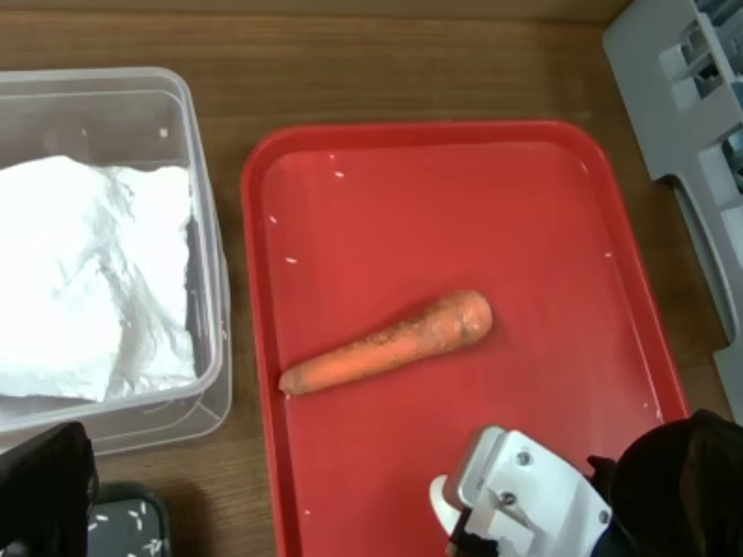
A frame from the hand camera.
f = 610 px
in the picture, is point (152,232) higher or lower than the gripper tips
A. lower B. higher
B.
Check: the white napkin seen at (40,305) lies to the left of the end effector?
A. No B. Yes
B.
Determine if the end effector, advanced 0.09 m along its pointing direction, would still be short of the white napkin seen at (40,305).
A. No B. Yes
B.
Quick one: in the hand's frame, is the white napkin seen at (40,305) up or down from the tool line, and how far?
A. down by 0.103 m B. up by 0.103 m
A.
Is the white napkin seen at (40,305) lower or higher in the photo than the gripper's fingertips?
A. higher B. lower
A.
